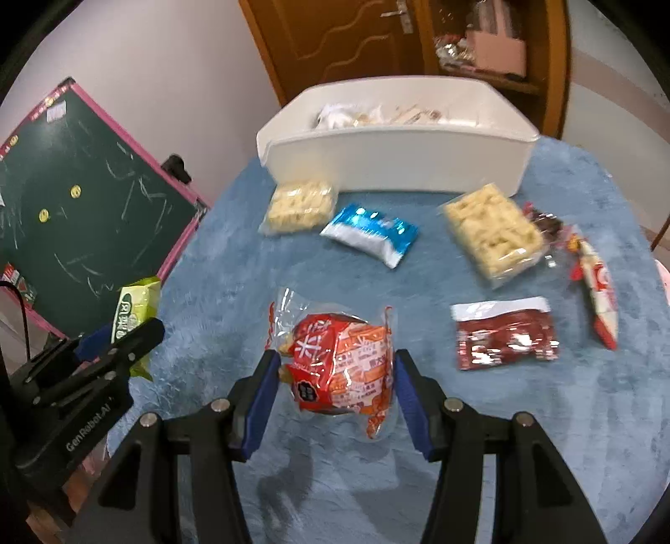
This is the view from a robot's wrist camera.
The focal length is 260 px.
distance from camera to pixel (469, 120)? Don't use digits.
thirty-four centimetres

How far is pixel (228, 211) from where the picture was taken? Don't use digits.
thirty-four centimetres

What is the distance between pixel (468, 196) and pixel (402, 470), measured point to point? Don't use digits.
twenty-three centimetres

What's the camera depth reading for pixel (177, 351)? Don't use digits.
twenty-three centimetres

Pixel (330, 345) and pixel (402, 470): which one is nearer to the camera?
pixel (330, 345)

Which is nearest the camera out of pixel (468, 196) and pixel (258, 420)?
pixel (258, 420)

Distance, pixel (228, 211) to pixel (177, 351)? Don't use digits.
twenty-one centimetres

